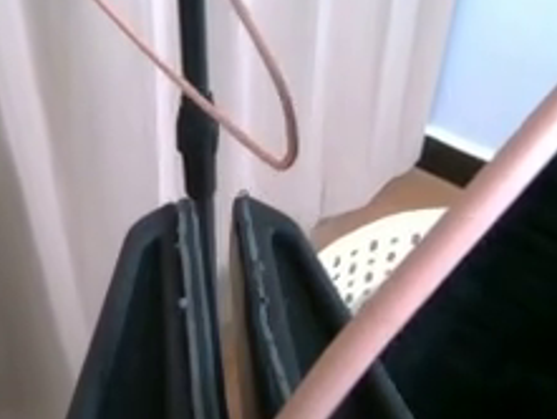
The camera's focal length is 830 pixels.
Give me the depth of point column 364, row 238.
It's 1.33 metres away.
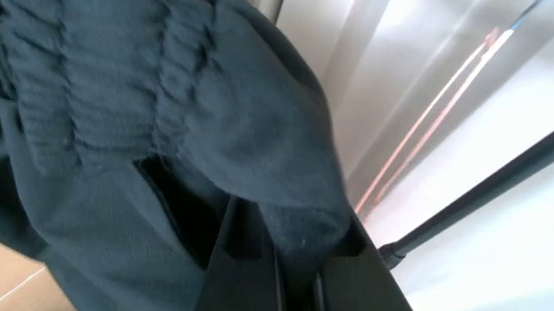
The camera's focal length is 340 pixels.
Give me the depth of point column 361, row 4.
It's 0.62 metres away.
